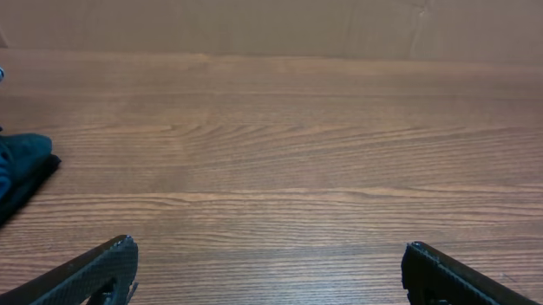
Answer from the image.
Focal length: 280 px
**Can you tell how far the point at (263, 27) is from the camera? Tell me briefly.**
The distance between the lens and the point at (263, 27) is 55.7 cm.

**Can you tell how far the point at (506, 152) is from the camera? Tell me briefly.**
The distance between the lens and the point at (506, 152) is 39.1 cm.

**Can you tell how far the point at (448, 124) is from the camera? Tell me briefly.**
The distance between the lens and the point at (448, 124) is 43.7 cm.

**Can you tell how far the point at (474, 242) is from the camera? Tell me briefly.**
The distance between the lens and the point at (474, 242) is 27.8 cm.

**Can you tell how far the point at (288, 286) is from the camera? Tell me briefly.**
The distance between the lens and the point at (288, 286) is 23.4 cm.

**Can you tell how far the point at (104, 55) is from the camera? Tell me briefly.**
The distance between the lens and the point at (104, 55) is 54.4 cm.

